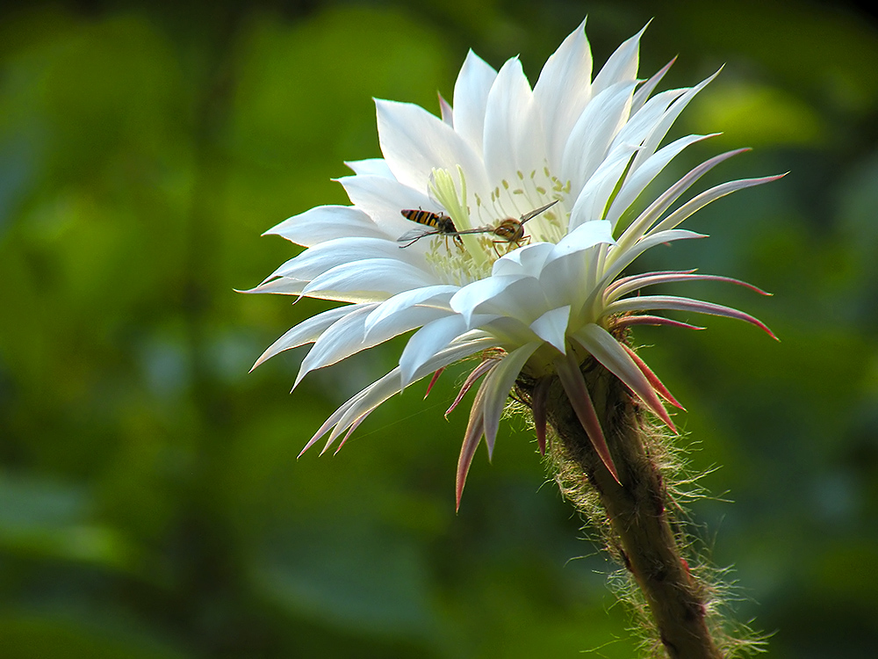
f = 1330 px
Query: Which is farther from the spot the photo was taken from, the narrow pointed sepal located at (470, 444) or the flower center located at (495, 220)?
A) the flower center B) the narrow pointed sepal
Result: A
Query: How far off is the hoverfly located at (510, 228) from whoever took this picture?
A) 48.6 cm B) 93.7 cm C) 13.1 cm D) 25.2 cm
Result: D
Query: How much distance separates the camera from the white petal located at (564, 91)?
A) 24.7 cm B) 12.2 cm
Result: A
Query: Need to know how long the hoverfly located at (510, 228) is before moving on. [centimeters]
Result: 2.0 cm.
